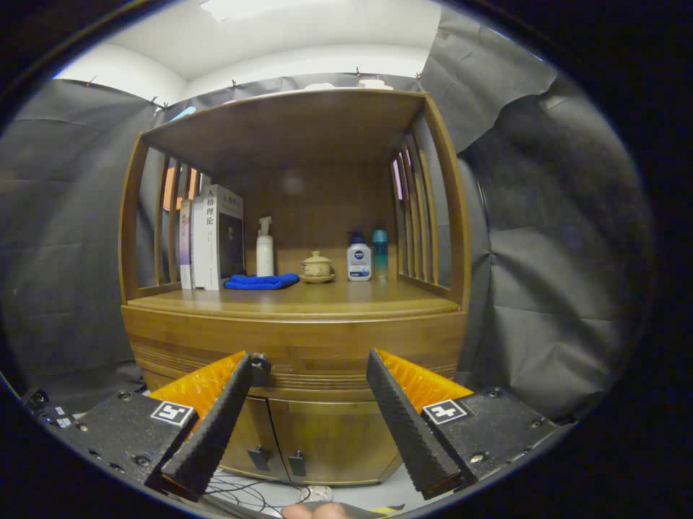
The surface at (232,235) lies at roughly 0.53 metres from the camera.
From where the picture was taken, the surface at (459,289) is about 0.27 metres away.
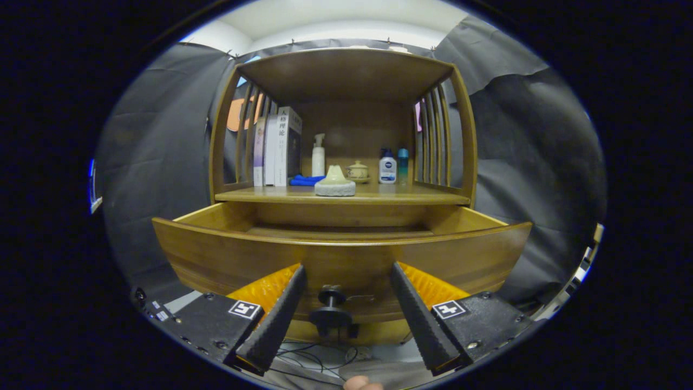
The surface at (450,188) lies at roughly 0.37 metres from the camera.
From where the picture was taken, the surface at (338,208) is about 0.43 metres away.
